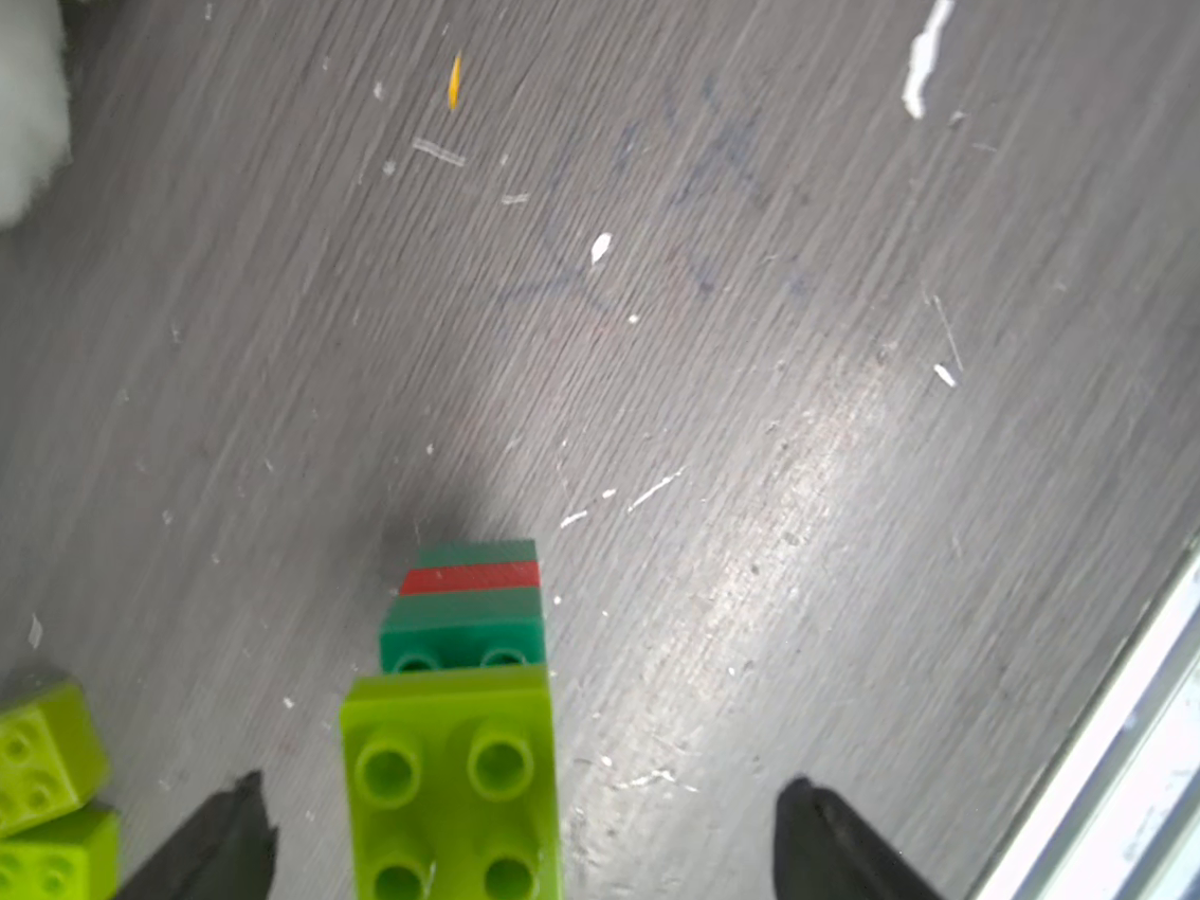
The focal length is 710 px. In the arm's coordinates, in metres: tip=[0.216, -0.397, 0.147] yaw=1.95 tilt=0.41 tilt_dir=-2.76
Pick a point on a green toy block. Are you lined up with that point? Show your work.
Green toy block: at (458, 878)
Where the gripper would land: (508, 807)
Offset right in the image ≈ -0.008 m
Offset up in the image ≈ -0.011 m
Image right, in the arm's axes = (cos(yaw), sin(yaw)) = (cos(1.95), sin(1.95)) = (-0.370, 0.929)
Image up, in the arm's axes = (-sin(yaw), cos(yaw)) = (-0.929, -0.370)
Move = offset right · image right + offset up · image up = -0.008 · (-0.370, 0.929) + (-0.011) · (-0.929, -0.370) = (0.013, -0.003) m
Target = tip + move = (0.216, -0.397) + (0.013, -0.003) = (0.229, -0.400) m
Length of the move = √(0.013² + (-0.003)²) = 0.013 m
Lined up (within 0.02 m)? 0.013 < 0.02, so yes
